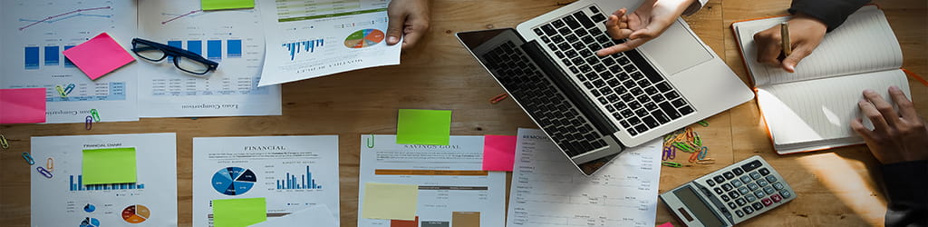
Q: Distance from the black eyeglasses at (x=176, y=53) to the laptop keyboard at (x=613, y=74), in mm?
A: 634 millimeters
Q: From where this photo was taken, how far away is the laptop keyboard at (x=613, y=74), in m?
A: 1.028 meters
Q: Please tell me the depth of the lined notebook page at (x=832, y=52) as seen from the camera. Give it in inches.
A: 41.1 inches
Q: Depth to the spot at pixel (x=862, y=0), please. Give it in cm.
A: 103.1 centimeters
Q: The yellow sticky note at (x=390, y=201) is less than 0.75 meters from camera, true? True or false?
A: False
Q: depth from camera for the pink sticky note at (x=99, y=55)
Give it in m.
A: 1.073 meters
